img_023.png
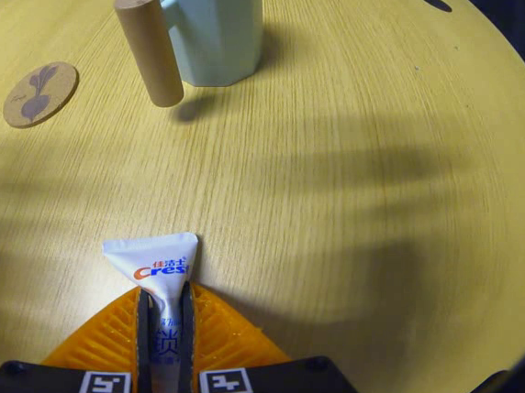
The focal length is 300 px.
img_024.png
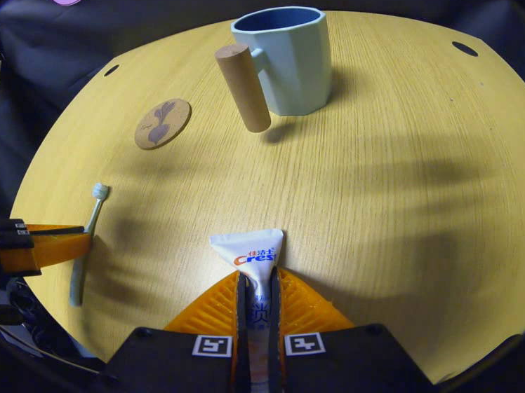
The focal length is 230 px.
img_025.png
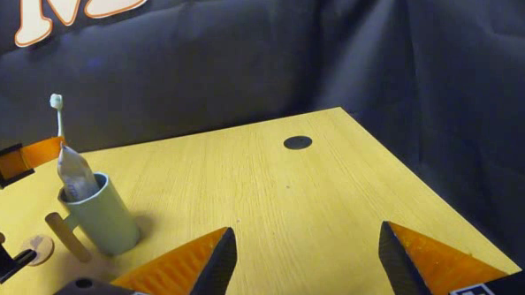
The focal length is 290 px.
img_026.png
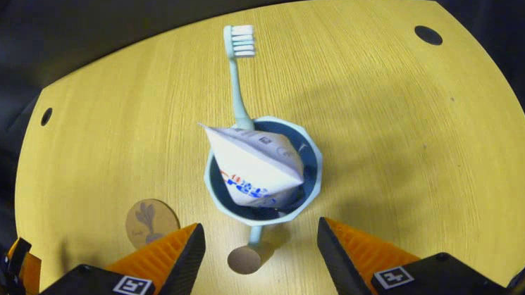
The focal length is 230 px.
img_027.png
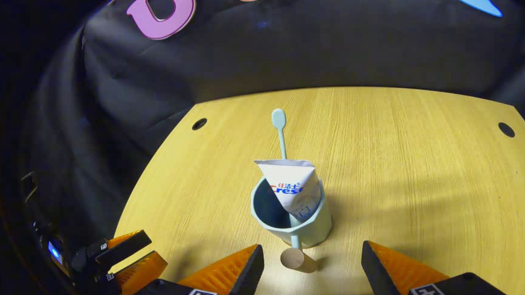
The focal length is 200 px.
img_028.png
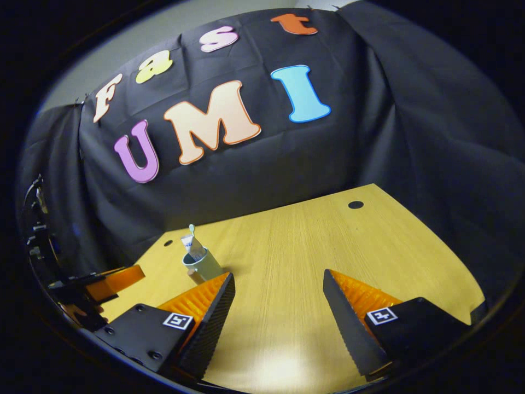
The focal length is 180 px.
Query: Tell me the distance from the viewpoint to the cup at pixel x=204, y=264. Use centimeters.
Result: 37.2
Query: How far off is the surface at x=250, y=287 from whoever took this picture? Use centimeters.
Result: 33.5
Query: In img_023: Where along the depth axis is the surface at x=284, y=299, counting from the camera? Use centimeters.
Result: 15.1
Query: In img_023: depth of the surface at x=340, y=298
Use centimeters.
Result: 15.3
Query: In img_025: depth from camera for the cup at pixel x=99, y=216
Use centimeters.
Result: 29.8
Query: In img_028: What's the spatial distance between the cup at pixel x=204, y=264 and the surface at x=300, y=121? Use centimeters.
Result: 62.1
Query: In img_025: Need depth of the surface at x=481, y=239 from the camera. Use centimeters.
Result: 23.5
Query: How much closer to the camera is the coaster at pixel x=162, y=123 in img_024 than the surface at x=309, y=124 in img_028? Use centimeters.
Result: 36.7
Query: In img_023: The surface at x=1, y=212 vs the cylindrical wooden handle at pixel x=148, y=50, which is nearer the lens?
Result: cylindrical wooden handle at pixel x=148, y=50
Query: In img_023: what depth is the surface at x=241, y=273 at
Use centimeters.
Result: 15.5
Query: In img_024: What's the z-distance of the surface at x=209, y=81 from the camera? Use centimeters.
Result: 25.4
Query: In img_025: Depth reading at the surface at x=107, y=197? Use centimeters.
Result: 31.5
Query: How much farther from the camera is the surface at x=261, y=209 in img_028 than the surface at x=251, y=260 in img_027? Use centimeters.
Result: 64.1
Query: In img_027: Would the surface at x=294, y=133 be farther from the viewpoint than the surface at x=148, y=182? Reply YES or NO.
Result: NO
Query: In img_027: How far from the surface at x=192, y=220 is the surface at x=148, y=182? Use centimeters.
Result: 22.6
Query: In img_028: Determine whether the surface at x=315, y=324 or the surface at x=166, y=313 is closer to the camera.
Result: surface at x=166, y=313
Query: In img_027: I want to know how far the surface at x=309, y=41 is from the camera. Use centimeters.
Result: 37.4
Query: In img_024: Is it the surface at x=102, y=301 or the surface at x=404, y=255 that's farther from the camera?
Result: surface at x=102, y=301
